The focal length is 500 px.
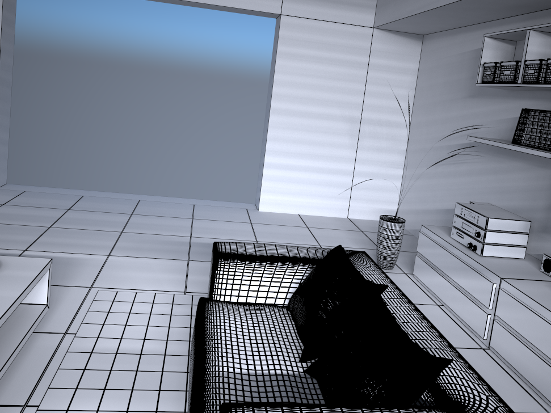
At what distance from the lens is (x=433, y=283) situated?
384 centimetres

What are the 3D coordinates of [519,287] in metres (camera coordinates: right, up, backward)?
(1.40, -0.46, -2.93)

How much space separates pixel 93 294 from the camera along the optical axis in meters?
3.25

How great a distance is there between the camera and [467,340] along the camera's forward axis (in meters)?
3.23

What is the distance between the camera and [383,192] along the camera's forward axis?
5946mm

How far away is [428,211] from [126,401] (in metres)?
3.78

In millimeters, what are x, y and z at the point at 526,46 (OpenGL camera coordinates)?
(1715, 1088, -3290)

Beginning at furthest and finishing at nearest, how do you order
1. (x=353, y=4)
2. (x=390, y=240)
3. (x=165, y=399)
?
(x=353, y=4) > (x=390, y=240) > (x=165, y=399)

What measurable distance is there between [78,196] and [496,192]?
420cm

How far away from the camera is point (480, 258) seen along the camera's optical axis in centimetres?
339

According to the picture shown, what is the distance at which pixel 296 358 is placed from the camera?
2.19 metres

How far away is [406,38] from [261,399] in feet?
15.5

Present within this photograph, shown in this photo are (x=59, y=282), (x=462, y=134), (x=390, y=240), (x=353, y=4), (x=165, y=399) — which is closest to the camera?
(x=165, y=399)

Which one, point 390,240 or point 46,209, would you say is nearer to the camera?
point 390,240

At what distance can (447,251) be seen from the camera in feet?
12.0

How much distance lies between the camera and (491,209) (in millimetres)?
3655

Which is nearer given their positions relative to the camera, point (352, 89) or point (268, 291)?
point (268, 291)

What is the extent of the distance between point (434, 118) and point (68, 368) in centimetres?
415

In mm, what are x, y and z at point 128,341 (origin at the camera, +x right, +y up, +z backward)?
(-775, -707, -2750)

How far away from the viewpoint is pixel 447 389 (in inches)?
64.3

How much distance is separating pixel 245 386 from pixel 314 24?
4.35m

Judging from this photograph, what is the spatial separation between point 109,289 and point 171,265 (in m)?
0.61

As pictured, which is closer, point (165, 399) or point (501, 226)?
point (165, 399)
